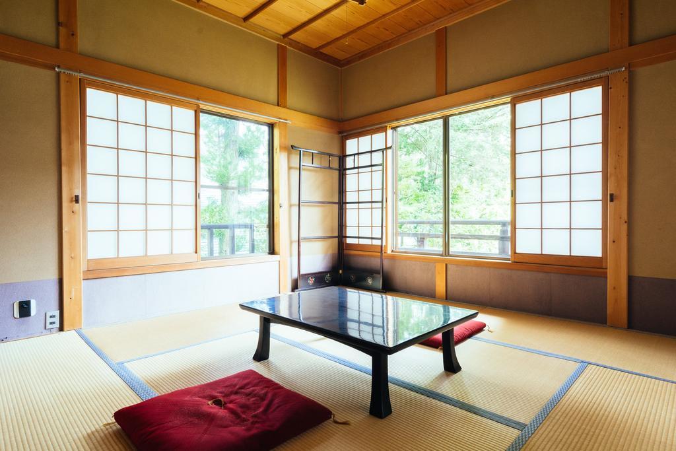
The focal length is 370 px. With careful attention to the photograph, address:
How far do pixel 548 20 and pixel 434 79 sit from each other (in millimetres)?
1304

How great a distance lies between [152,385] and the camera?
7.22 feet

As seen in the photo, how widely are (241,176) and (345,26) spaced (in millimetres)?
2264

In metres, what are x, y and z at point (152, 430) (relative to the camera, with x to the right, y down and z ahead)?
(-0.78, 0.86, 1.55)

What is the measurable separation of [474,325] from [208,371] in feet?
7.18

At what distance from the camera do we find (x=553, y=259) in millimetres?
3672

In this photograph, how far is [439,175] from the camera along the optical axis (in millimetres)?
6223

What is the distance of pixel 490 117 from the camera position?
597 cm

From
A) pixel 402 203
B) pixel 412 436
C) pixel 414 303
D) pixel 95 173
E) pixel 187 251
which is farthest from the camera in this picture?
pixel 402 203

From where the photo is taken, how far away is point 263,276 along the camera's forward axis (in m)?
4.66

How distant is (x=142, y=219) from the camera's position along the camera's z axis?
3.74 m

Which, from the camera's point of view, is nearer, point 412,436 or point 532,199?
point 412,436

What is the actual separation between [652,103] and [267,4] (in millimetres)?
3800

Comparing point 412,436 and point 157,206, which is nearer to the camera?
point 412,436

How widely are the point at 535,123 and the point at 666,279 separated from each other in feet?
5.96

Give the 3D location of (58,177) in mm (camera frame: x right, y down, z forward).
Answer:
(-2415, -411, 3197)

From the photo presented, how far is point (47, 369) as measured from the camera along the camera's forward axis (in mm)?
2438

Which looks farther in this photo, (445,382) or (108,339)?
(108,339)

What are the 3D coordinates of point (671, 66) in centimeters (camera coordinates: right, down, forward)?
(273, -130, 303)

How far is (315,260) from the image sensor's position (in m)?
5.31

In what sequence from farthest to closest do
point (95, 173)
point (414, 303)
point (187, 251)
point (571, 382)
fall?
point (187, 251)
point (95, 173)
point (414, 303)
point (571, 382)

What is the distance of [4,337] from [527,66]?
5.37 metres

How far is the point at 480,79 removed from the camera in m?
4.18
